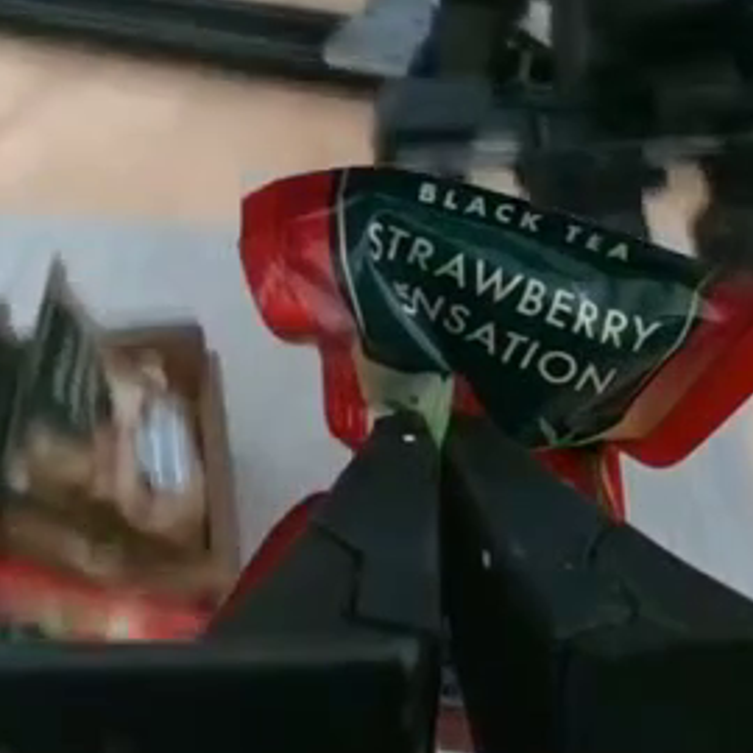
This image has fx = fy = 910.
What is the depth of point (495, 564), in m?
0.075
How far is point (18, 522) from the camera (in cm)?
21.6
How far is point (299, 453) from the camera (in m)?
0.332
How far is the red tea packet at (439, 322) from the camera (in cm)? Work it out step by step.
True span ≈ 6.9 cm
Opposite edges: (245, 271), (742, 402)
Apparent span = sqrt((742 - 245)^2 + (402 - 271)^2) = 514 px
Distance from the camera = focal length * true span / apparent span = 910 * 6.9 / 514 = 12.2 cm
